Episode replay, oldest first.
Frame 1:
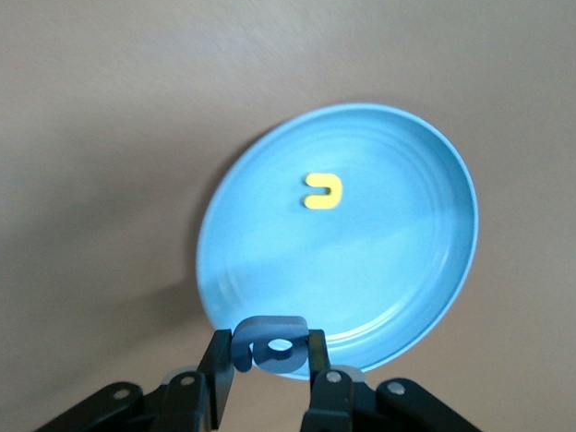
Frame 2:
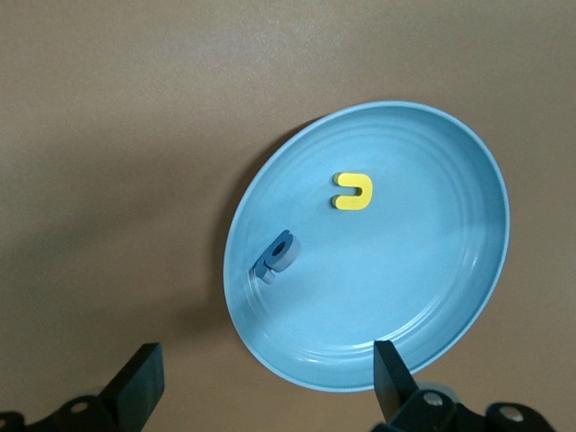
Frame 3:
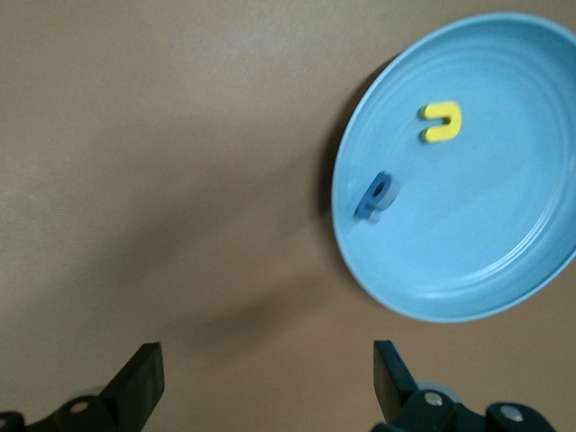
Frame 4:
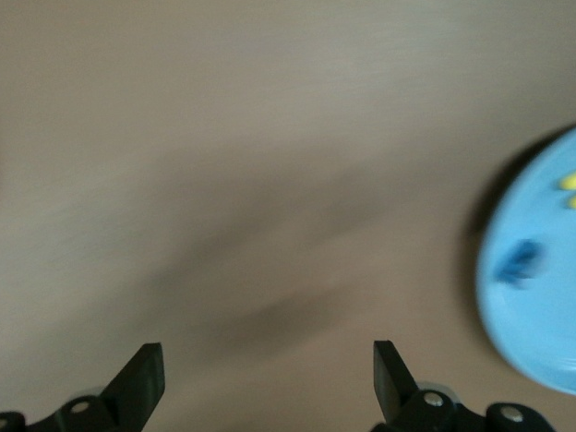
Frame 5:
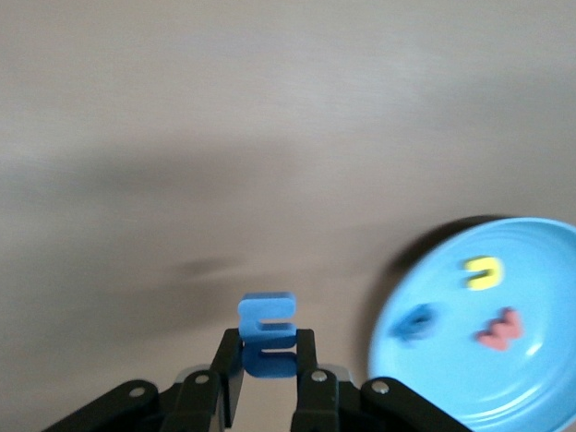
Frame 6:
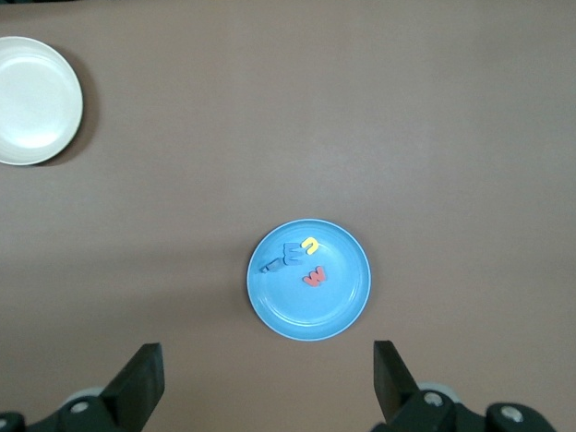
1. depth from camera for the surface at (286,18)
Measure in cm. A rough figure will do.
57 centimeters
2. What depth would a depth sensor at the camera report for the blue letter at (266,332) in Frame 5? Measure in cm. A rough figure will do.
15 centimeters
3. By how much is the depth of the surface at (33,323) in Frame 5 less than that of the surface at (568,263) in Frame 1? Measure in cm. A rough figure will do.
8 centimeters
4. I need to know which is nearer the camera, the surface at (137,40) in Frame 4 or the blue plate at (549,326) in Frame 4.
the surface at (137,40) in Frame 4
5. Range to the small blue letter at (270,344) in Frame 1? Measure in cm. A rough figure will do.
15 centimeters
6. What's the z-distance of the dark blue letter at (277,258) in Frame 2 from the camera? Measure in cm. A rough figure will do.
21 centimeters
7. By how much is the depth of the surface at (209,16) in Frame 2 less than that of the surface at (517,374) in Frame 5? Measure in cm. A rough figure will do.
10 centimeters
